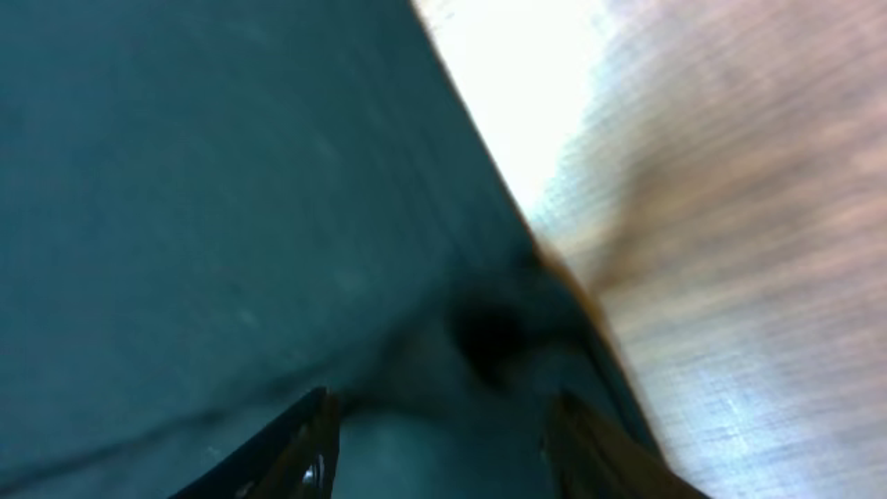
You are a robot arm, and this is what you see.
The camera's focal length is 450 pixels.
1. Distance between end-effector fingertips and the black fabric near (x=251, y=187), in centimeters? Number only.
9.7
